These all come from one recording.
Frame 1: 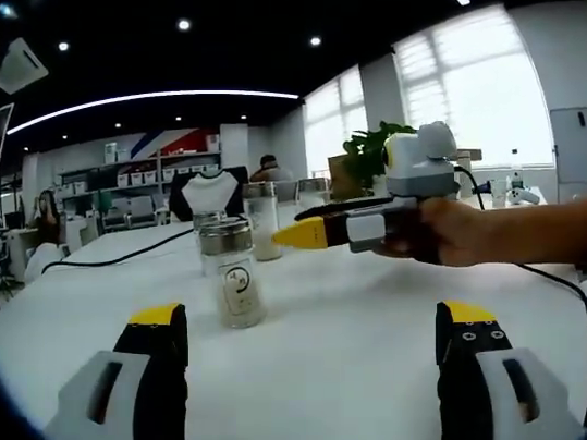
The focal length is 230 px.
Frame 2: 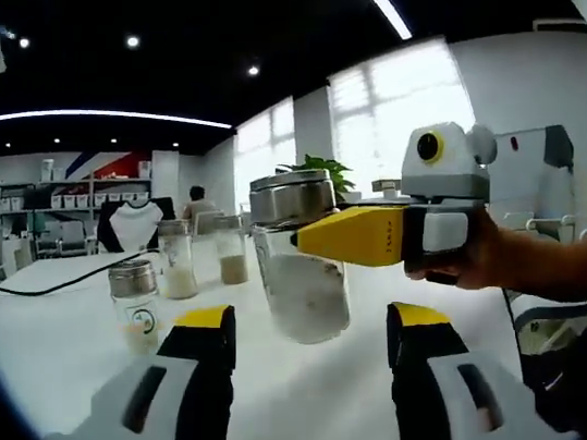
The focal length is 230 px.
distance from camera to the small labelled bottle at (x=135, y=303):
13.4 centimeters
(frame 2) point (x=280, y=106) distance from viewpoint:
335.6 centimeters
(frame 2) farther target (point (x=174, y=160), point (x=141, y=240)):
point (x=174, y=160)
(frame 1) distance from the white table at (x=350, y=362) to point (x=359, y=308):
6.9 centimeters
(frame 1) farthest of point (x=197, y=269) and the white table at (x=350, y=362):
point (x=197, y=269)
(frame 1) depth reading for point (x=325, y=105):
358.1 centimeters
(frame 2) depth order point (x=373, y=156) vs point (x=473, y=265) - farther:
point (x=373, y=156)
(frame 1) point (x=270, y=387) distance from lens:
10.7 centimeters
